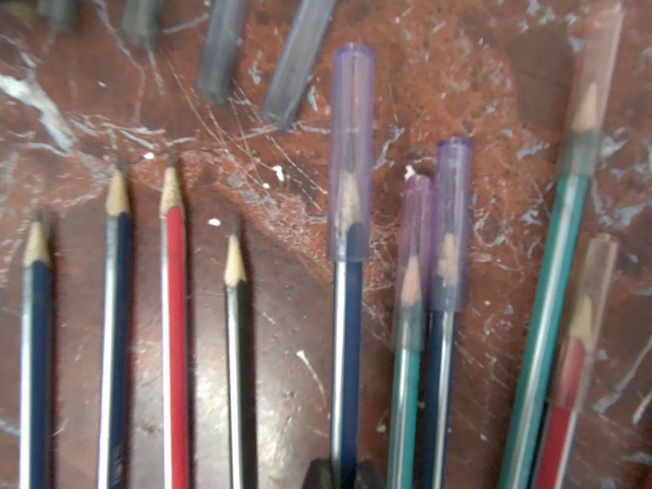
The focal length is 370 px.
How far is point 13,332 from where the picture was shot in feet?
0.430

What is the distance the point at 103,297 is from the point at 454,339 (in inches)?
4.47

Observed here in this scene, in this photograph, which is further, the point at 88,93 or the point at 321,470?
the point at 88,93

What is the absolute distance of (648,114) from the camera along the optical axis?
108 mm

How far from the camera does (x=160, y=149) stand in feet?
0.419

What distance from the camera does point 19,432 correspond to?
0.129 m

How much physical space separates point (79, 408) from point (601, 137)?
0.589 feet

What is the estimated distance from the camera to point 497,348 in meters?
0.110

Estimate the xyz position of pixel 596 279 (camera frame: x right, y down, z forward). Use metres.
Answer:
(0.075, 0.009, 0.101)

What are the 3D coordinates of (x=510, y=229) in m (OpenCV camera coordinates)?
(0.056, -0.004, 0.112)

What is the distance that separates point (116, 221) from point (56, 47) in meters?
0.062

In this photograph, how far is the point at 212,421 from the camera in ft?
0.395

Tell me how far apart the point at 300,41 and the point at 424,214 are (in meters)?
0.063

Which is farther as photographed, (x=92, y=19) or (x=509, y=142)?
(x=92, y=19)

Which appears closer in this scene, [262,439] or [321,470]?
[321,470]

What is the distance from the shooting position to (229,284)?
0.118 m

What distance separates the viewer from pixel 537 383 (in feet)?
0.336
